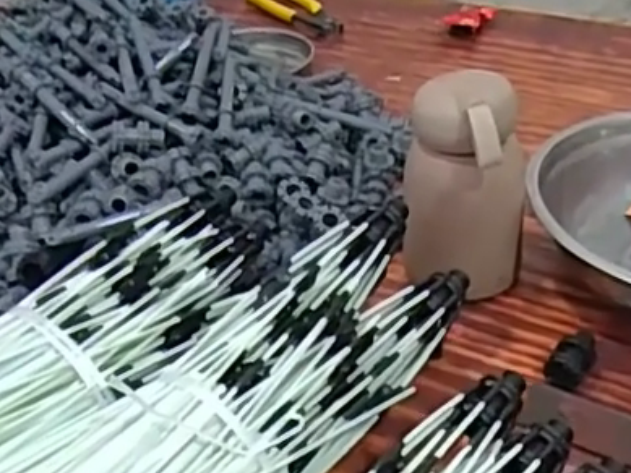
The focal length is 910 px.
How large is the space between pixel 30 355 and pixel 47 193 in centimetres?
22.9

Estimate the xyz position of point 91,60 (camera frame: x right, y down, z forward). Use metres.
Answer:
(-0.185, -0.145, 0.761)

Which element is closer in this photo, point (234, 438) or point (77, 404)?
point (234, 438)

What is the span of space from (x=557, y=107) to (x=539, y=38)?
184mm

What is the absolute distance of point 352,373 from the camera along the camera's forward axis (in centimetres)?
46.2

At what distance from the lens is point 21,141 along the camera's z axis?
2.383ft

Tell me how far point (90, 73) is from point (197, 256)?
11.18 inches

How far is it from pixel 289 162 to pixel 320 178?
0.028 metres

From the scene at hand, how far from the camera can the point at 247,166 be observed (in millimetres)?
724

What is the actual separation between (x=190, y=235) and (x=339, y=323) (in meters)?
0.160

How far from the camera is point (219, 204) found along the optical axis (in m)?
0.605

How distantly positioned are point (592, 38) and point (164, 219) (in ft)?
2.040

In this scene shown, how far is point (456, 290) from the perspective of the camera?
50.8cm

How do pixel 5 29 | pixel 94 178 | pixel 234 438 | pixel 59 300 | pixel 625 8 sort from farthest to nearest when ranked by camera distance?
pixel 625 8 → pixel 5 29 → pixel 94 178 → pixel 59 300 → pixel 234 438

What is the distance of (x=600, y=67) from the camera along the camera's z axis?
0.947m

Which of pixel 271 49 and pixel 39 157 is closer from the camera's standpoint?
pixel 39 157

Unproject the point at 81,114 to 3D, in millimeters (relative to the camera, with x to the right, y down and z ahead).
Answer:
(-186, -97, 731)

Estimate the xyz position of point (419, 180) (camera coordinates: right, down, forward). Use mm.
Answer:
(68, -37, 600)

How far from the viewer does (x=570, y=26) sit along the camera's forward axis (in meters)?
1.051

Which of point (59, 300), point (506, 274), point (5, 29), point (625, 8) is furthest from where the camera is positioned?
point (625, 8)

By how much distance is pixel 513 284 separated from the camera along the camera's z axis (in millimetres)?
643

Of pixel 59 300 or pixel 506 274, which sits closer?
pixel 59 300

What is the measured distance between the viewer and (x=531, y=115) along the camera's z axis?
0.849 metres
